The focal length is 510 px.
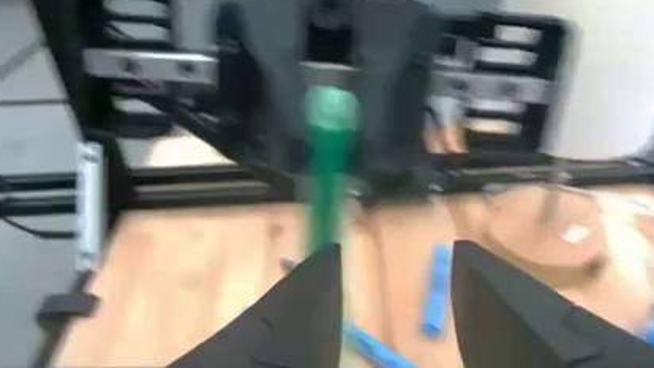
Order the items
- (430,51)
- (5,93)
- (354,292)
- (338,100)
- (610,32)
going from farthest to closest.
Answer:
(5,93) → (354,292) → (610,32) → (430,51) → (338,100)

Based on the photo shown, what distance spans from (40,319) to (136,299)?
97 millimetres

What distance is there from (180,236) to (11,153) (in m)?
2.18

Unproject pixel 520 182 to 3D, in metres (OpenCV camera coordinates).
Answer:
(0.264, -0.002, 0.682)

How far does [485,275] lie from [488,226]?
1.729ft

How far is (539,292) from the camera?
0.08m

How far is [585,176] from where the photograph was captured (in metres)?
0.68

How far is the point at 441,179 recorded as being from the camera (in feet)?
2.25

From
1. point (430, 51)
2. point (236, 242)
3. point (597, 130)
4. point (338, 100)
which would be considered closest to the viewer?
point (338, 100)

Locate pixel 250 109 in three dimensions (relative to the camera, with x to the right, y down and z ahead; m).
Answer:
(-0.026, -0.026, 0.176)

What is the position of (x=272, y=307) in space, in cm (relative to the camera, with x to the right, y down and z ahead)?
(-0.8, 1.7, 7.3)

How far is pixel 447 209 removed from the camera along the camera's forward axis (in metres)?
0.66

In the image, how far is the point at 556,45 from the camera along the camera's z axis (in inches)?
7.32

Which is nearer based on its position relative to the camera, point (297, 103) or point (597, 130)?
point (297, 103)

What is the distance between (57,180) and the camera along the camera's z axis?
0.73 metres

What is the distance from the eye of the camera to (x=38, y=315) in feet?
1.82

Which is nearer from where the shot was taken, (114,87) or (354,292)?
(114,87)

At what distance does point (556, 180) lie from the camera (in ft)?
1.79

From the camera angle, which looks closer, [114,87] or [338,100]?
[338,100]

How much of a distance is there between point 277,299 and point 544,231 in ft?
1.82

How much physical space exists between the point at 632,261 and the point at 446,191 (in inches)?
9.36

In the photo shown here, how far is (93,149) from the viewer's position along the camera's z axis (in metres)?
0.63
